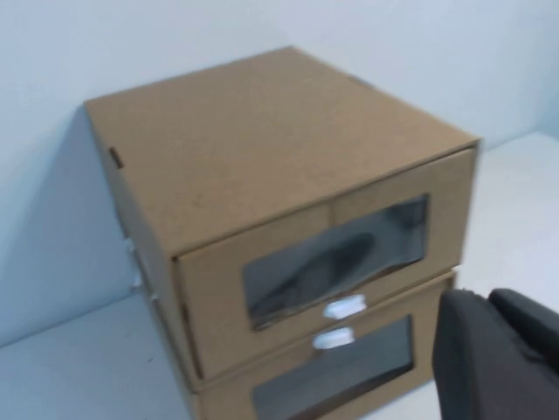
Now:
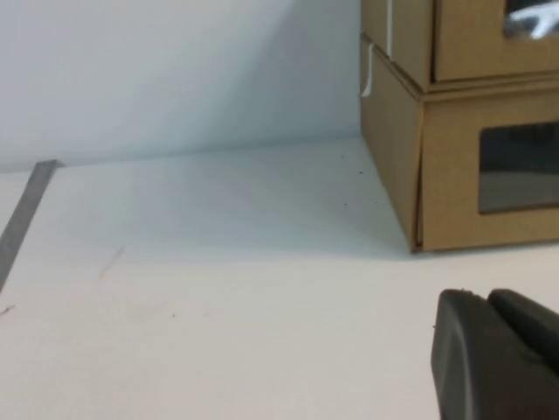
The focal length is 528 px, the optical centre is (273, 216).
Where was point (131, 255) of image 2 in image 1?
out of view
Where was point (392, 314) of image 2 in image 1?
out of view
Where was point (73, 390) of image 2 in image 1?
out of view
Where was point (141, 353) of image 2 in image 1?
out of view
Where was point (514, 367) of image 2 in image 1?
on the gripper
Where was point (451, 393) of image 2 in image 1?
on the gripper
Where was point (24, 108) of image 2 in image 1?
out of view
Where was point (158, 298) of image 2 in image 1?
out of view
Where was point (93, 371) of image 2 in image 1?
out of view
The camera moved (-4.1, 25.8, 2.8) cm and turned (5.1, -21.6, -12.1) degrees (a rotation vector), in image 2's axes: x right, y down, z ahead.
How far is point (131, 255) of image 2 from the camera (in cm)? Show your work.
Match in image 1: out of view, so can't triangulate
Depth: about 47.8 cm
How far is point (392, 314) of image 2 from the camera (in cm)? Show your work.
Match in image 1: out of view, so can't triangulate
Depth: about 37.8 cm
